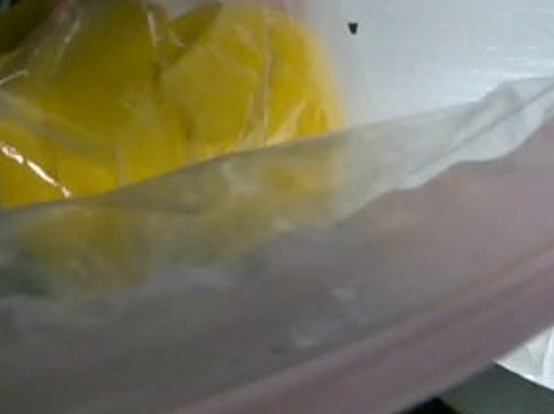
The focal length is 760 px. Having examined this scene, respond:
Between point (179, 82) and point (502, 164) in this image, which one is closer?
point (179, 82)

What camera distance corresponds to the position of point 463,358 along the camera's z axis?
9.9cm

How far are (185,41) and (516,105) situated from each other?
74mm

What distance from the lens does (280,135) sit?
0.156m

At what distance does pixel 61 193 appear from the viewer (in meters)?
0.143

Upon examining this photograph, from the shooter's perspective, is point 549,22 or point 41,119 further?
point 549,22

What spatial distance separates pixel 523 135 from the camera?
172mm

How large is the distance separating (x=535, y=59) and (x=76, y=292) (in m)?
0.109

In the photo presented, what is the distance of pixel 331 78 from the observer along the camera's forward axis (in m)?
0.167

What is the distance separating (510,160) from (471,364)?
0.280ft

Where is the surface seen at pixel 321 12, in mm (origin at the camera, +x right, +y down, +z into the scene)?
(10, -44, 172)

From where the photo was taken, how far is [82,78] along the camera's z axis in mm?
142

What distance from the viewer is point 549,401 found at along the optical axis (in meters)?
0.084

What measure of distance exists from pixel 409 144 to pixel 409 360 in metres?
0.078

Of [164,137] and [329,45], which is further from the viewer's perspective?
[329,45]

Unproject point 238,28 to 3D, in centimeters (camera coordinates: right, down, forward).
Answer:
(-0.8, -3.6, 15.2)

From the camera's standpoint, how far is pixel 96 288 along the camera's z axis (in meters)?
0.140
